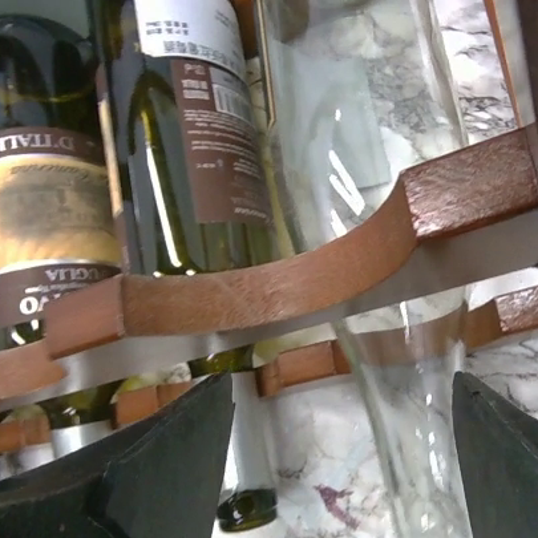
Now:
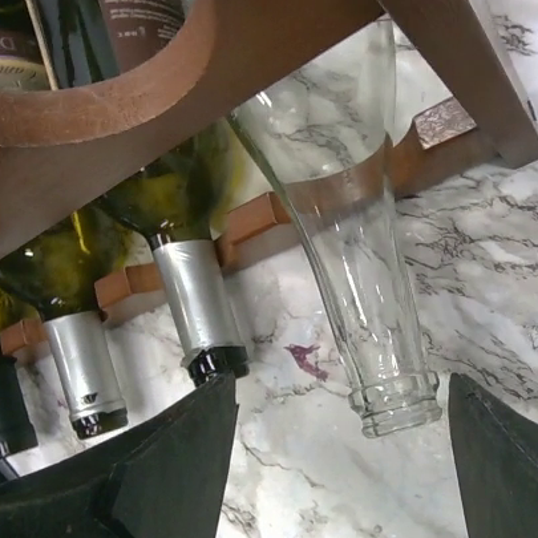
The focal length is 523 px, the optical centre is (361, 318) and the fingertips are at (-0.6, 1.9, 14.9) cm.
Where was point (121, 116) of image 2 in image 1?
[249, 310]
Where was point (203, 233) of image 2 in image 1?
[246, 362]
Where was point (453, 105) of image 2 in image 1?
out of view
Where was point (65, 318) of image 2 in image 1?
[76, 427]
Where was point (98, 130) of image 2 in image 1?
[223, 322]
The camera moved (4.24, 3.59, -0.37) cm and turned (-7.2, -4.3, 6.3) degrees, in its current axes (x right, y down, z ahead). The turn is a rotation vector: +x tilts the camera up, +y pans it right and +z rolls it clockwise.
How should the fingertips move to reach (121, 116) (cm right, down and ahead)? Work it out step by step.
In image 1: (249, 310)
Lens distortion: small
Without the rotation = (249, 310) rotated by (7.2, 4.3, -6.3) degrees = (285, 255)
Parallax in x = 285 - 121 = 164 px
Pixels from centre = 285 - 361 = -76 px
Depth = (focal length · move right - pixels from centre · move ahead) / parallax = (523 · 4.24 - (-76) · (-0.37)) / 164 = (2217.52 - 28.12) / 164 = 2189.4 / 164 = 13.4 cm
Right of the camera = (x - centre x) · depth / focal length = (121 - 361) · 13.4 / 523 = -6.1 cm
Down from the camera = (y - centre y) · depth / focal length = (116 - 318) · 13.4 / 523 = -5.2 cm
Offset = (right, down, depth) - fingertips = (-6.1, -5.2, 13.4) - (-0.6, 1.9, 14.9) = (-5.5, -7.1, -1.5) cm
Would the fingertips close on that exact spot? no
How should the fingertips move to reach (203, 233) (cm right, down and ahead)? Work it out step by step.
In image 1: (246, 362)
Lens distortion: small
Without the rotation = (246, 362) rotated by (7.2, 4.3, -6.3) degrees = (289, 306)
Parallax in x = 289 - 203 = 86 px
Pixels from centre = 289 - 361 = -72 px
Depth = (focal length · move right - pixels from centre · move ahead) / parallax = (523 · 4.24 - (-72) · (-0.37)) / 86 = (2217.52 - 26.64) / 86 = 2190.88 / 86 = 25.5 cm
Right of the camera = (x - centre x) · depth / focal length = (203 - 361) · 25.5 / 523 = -7.7 cm
Down from the camera = (y - centre y) · depth / focal length = (233 - 318) · 25.5 / 523 = -4.1 cm
Offset = (right, down, depth) - fingertips = (-7.7, -4.1, 25.5) - (-0.6, 1.9, 14.9) = (-7.1, -6.0, 10.6) cm
Would the fingertips close on that exact spot? no
